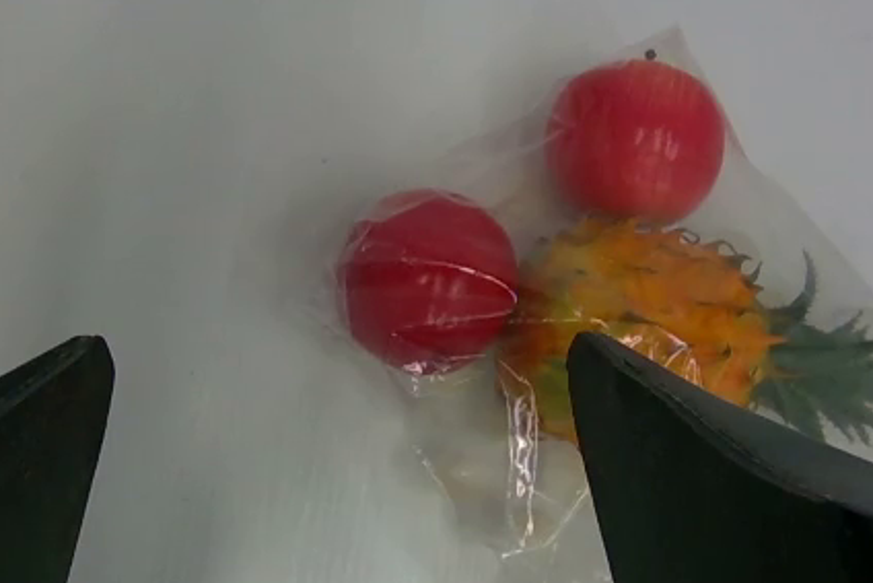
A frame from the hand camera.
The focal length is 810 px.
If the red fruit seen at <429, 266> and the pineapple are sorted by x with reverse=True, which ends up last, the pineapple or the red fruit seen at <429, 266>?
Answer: the red fruit
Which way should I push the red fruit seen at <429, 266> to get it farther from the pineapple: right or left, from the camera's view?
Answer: left
